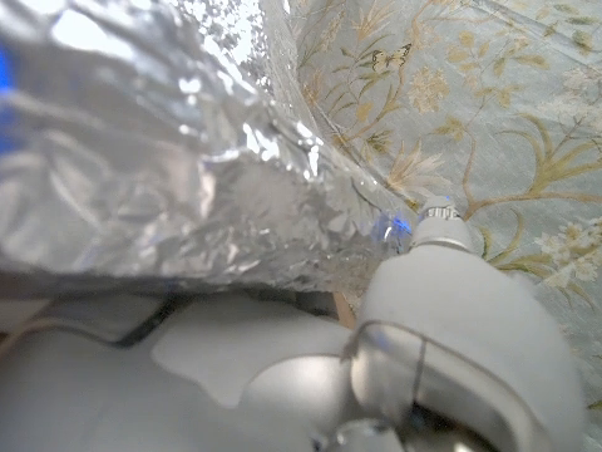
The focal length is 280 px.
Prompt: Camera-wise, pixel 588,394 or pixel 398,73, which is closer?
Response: pixel 588,394

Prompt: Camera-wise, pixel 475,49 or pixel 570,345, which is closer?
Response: pixel 570,345

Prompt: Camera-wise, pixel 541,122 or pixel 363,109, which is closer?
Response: pixel 541,122

